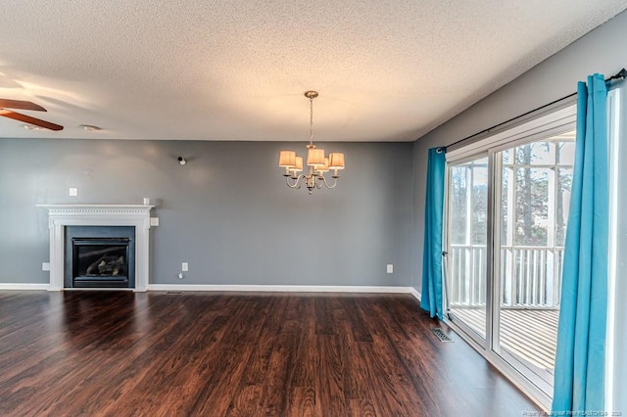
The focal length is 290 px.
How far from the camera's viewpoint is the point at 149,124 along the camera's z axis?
4.05m

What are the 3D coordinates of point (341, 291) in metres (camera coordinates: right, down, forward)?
(0.48, 1.41, 5.00)

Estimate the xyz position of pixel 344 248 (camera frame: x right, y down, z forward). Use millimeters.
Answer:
(529, 680, 5008)

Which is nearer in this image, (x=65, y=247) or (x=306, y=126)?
(x=306, y=126)

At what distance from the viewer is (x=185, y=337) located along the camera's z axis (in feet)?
10.5

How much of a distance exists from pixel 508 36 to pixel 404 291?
13.1 ft

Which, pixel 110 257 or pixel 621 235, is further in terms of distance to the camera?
pixel 110 257

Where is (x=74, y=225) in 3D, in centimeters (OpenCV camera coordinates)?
(-401, 29, 492)

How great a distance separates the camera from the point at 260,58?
7.14 feet

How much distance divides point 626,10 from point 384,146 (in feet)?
11.3

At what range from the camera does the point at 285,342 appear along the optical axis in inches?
122

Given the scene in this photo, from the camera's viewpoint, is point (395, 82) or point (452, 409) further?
point (395, 82)

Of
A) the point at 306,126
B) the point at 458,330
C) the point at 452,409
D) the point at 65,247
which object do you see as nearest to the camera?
the point at 452,409

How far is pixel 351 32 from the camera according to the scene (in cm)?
186

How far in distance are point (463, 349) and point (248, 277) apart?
3.36 m

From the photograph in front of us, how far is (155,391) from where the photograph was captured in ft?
7.38

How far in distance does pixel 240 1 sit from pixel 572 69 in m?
2.15

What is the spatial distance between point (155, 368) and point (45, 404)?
0.71 m

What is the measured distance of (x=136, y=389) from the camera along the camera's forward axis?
2273 millimetres

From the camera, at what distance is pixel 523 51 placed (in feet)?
6.76

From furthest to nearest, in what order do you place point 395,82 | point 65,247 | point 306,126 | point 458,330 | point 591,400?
point 65,247 → point 306,126 → point 458,330 → point 395,82 → point 591,400

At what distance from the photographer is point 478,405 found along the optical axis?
212cm

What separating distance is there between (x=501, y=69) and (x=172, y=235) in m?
4.99
